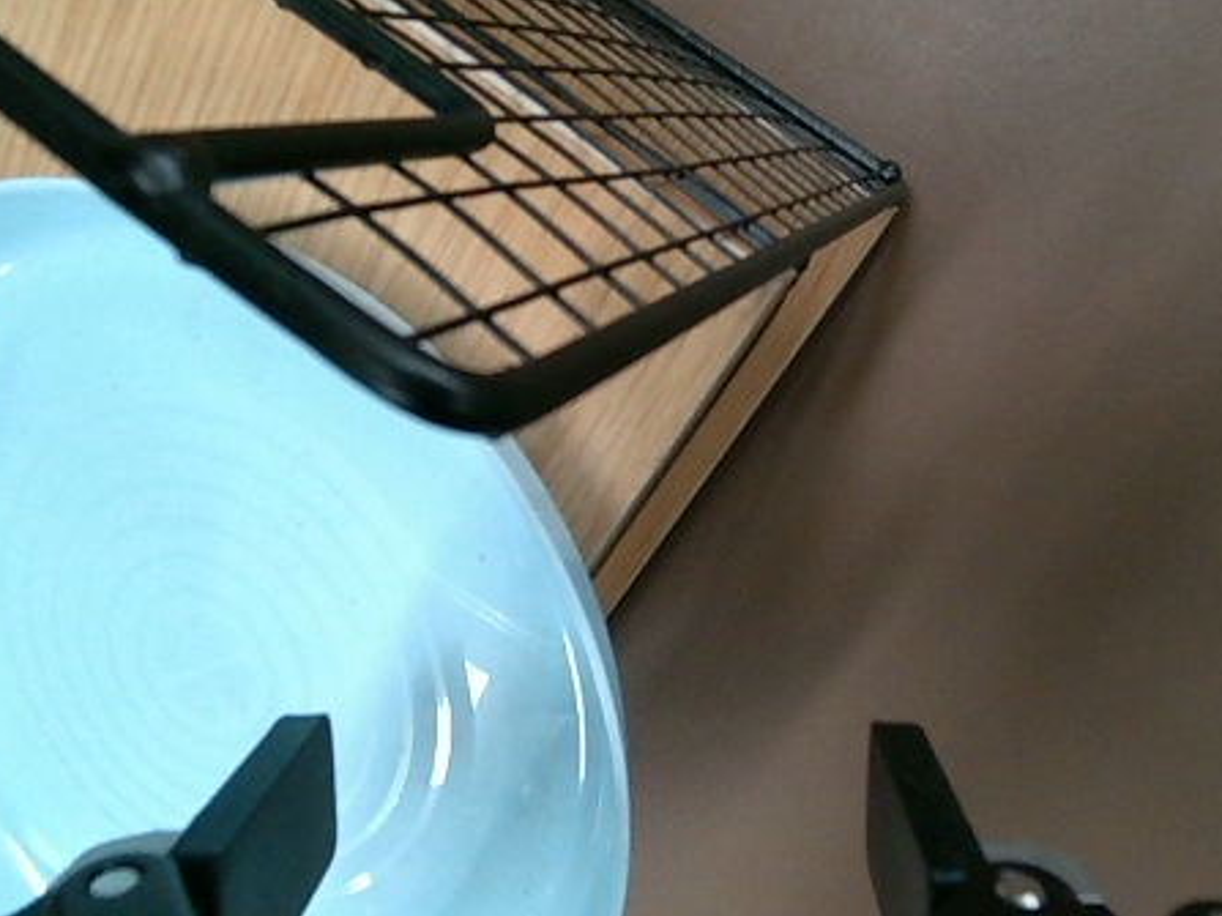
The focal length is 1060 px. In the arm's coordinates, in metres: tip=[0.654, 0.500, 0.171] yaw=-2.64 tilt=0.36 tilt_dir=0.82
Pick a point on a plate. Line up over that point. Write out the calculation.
Plate: at (127, 616)
Going straight down, the gripper lands at: (609, 758)
Error right in the image ≈ -0.103 m
Error up in the image ≈ 0.005 m
Image right, in the arm's axes = (cos(yaw), sin(yaw)) = (cos(-2.64), sin(-2.64)) = (-0.877, -0.481)
Image up, in the arm's axes = (-sin(yaw), cos(yaw)) = (0.481, -0.877)
Move = error right * image right + error up * image up = -0.103 * (-0.877, -0.481) + 0.005 * (0.481, -0.877) = (0.093, 0.045) m
New position = tip + move = (0.654, 0.500) + (0.093, 0.045) = (0.747, 0.545) m
Length of the move = sqrt(0.093^2 + 0.045^2) = 0.103 m
Lined up to begin with (within 0.02 m)? 0.103 >= 0.02, so no
